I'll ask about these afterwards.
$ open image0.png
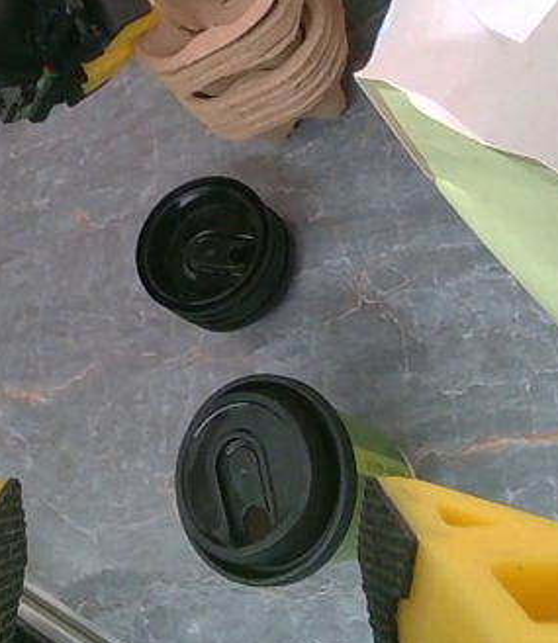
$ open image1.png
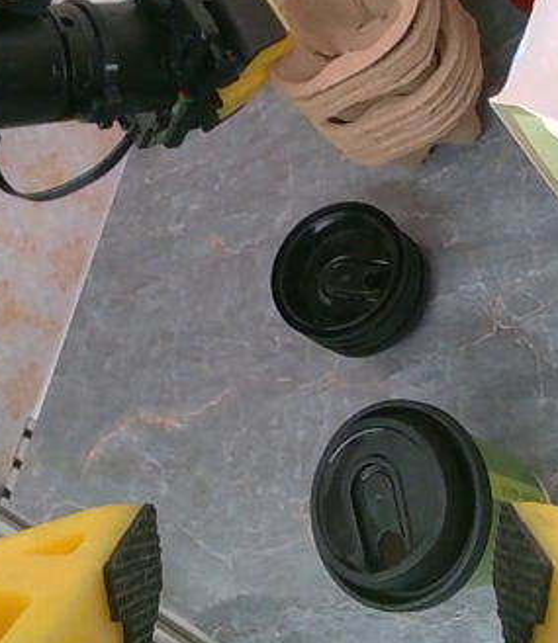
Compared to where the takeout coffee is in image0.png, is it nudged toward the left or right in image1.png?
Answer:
right
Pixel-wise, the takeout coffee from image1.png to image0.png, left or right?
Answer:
left
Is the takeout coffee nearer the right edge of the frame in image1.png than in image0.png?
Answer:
yes
